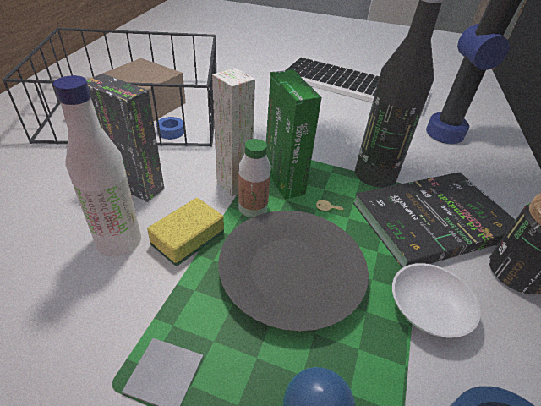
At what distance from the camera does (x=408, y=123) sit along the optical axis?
565 mm

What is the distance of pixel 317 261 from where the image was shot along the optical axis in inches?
20.19

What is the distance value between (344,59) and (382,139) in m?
0.573

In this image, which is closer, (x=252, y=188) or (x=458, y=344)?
(x=458, y=344)

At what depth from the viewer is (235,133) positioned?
53.1cm

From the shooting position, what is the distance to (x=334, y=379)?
0.339 meters

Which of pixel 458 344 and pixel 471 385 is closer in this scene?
pixel 471 385

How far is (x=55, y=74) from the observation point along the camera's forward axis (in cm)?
88.7

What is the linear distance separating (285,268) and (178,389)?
0.194 meters

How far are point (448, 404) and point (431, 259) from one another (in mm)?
189

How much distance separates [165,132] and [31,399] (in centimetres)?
47.1

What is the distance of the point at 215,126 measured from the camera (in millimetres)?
553

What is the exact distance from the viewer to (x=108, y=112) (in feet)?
1.644

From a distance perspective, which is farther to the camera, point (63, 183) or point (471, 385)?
point (63, 183)

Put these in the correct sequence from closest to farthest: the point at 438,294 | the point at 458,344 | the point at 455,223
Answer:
the point at 458,344
the point at 438,294
the point at 455,223

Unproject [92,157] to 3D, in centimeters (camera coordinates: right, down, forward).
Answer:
(-19.2, -4.9, 40.5)

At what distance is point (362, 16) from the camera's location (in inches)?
98.91

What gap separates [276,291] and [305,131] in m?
0.224

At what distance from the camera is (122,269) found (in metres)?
0.489

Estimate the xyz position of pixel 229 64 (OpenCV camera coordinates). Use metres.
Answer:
(-0.108, -0.365, 0.994)

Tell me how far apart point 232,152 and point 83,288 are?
264mm

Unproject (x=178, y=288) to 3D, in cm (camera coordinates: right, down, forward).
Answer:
(-11.5, 10.7, 47.3)

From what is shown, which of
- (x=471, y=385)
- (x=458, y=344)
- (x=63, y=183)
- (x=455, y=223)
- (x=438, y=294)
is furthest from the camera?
(x=63, y=183)
